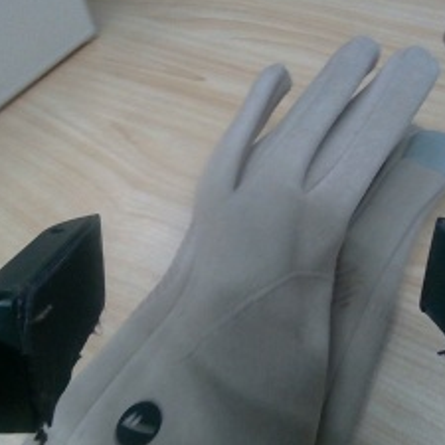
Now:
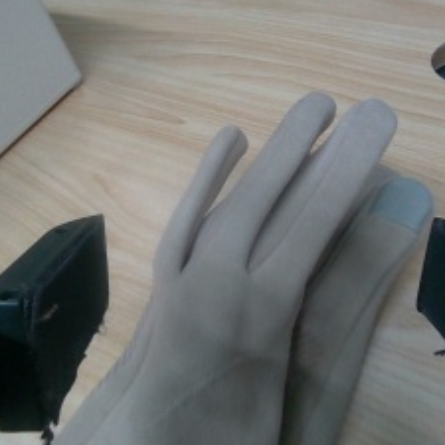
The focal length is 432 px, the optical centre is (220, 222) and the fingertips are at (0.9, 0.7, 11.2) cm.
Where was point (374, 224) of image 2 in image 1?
[408, 168]
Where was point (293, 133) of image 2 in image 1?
[344, 69]
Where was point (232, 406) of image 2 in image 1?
[288, 317]
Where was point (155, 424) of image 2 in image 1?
[207, 335]
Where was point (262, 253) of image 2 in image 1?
[317, 175]
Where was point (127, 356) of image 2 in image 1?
[168, 281]
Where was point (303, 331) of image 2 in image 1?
[344, 261]
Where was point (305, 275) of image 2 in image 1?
[356, 200]
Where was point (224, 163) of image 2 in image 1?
[272, 96]
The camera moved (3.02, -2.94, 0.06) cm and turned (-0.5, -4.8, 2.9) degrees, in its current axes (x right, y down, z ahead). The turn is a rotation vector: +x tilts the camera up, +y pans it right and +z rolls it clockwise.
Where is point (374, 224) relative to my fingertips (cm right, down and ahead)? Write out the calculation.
In image 1: (408, 168)
Lens distortion: small
Without the rotation = (408, 168) rotated by (0.5, 4.8, -2.9) degrees = (450, 151)
Disparity in x = 450 - 374 = 76 px
Pixels from centre = 450 - 220 = 230 px
Depth = (focal length * move right - pixels from centre * move ahead) / disparity = (432 * 3.02 - 230 * 0.06) / 76 = (1304.64 - 13.8) / 76 = 1290.84 / 76 = 17.0 cm
Right of the camera = (x - centre x) * depth / focal length = (374 - 220) * 17.0 / 432 = 6.1 cm
Down from the camera = (y - centre y) * depth / focal length = (224 - 222) * 17.0 / 432 = 0.1 cm
Offset = (right, down, depth) - fingertips = (6.1, 0.1, 17.0) - (0.9, 0.7, 11.2) = (5.2, -0.6, 5.8) cm
Between the fingers? no
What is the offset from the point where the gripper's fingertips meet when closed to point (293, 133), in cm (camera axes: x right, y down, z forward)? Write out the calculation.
In image 1: (344, 69)
Lens distortion: small
Without the rotation = (344, 69) rotated by (0.5, 4.8, -2.9) degrees = (376, 53)
Disparity in x = 376 - 293 = 83 px
Pixels from centre = 376 - 220 = 156 px
Depth = (focal length * move right - pixels from centre * move ahead) / disparity = (432 * 3.02 - 156 * 0.06) / 83 = (1304.64 - 9.36) / 83 = 1295.28 / 83 = 15.6 cm
Right of the camera = (x - centre x) * depth / focal length = (293 - 220) * 15.6 / 432 = 2.6 cm
Down from the camera = (y - centre y) * depth / focal length = (133 - 222) * 15.6 / 432 = -3.2 cm
Offset = (right, down, depth) - fingertips = (2.6, -3.2, 15.6) - (0.9, 0.7, 11.2) = (1.7, -3.9, 4.4) cm
Between the fingers? no
